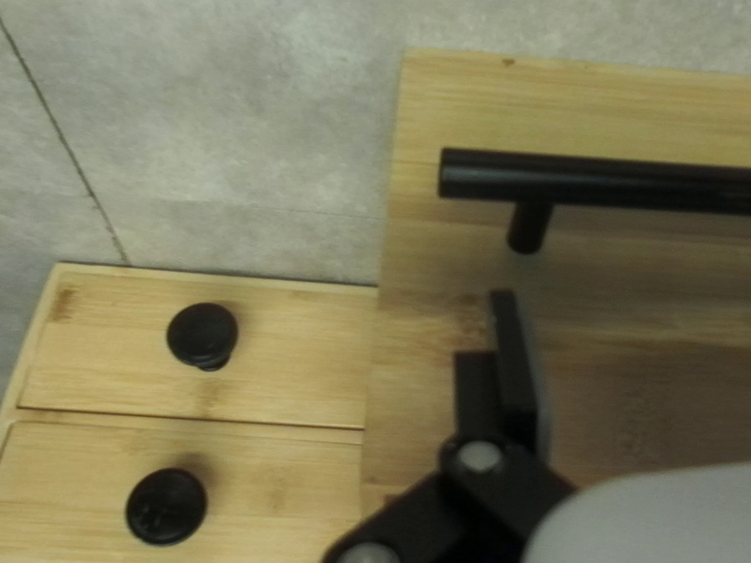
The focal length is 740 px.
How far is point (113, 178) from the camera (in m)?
0.315
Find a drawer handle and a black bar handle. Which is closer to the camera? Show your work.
Drawer handle: at (202, 328), depth ≈ 34.2 cm
Black bar handle: at (534, 180), depth ≈ 18.3 cm
Compare the depths: 18.3 < 34.2
Closer to the camera: black bar handle
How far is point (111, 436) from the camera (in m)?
0.334
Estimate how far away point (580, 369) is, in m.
0.190
